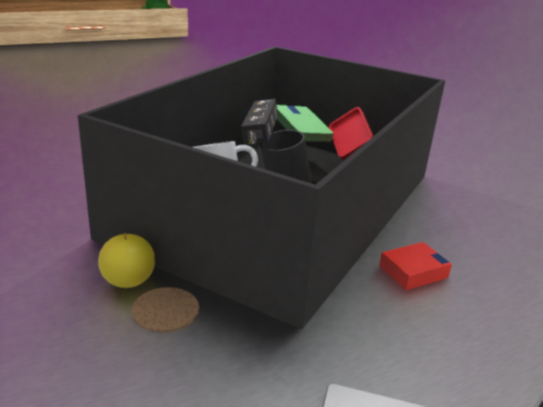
Q: What depth would a depth sensor at the camera report for the box @ 304,123? Report lengths in millimeters. No need to be exact. Number only.
A: 1163
Q: Which is at a greater distance from the camera, the tray @ 350,132 or the spot at pixel 172,20?
A: spot at pixel 172,20
Q: Let me check the distance from the box @ 304,123 to the tray @ 350,132. Report lengths in millimeters. No need to be exact. Number only.
A: 100
Q: Please tell me the depth of the mug @ 288,158 as seen from the camera. Report lengths in millimeters. No need to be exact. Number only.
A: 1034
Q: What's the camera depth reading for the spot at pixel 327,267? Report lengths in millimeters. No need to be exact. Number only.
A: 799
